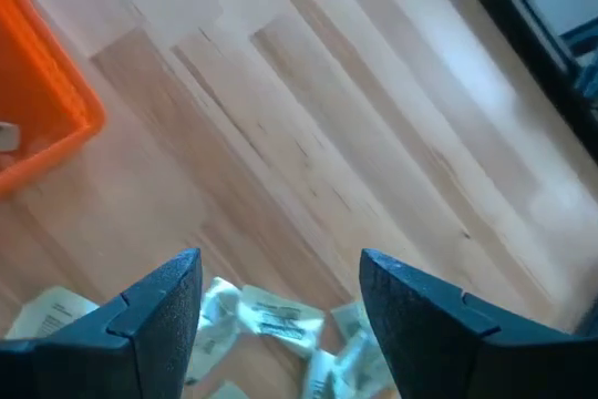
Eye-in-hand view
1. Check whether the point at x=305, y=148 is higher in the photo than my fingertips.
Yes.
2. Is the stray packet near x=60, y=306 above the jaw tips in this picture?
No.
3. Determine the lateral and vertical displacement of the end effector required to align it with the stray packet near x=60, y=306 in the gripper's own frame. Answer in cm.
Go 11.4 cm to the left and 6.5 cm down.
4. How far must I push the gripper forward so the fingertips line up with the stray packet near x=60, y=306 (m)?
Roughly 0.065 m ahead of the tips.
